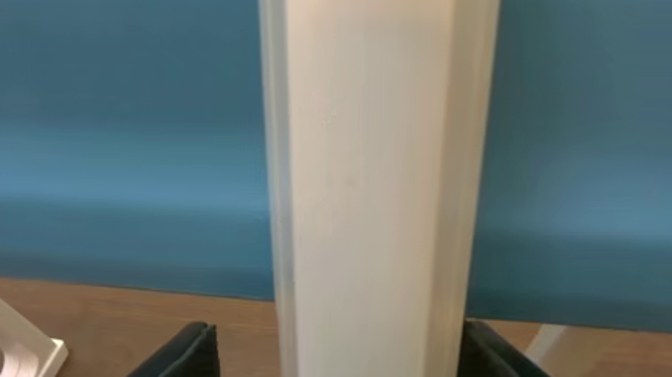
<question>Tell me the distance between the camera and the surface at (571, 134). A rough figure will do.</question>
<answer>Relative to the camera, the surface at (571, 134) sits at a depth of 8 centimetres.</answer>
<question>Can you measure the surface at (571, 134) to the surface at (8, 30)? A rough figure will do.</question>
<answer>Taking depth into account, the surface at (571, 134) and the surface at (8, 30) are 9 centimetres apart.</answer>
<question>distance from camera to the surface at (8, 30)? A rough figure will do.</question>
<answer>The range from the camera to the surface at (8, 30) is 9 centimetres.</answer>
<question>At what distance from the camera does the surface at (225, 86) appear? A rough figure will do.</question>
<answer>The distance between the lens and the surface at (225, 86) is 8 centimetres.</answer>
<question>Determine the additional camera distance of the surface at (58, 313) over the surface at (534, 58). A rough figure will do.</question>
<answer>The distance from the camera to the surface at (58, 313) minus the distance to the surface at (534, 58) comes out to 29 centimetres.</answer>
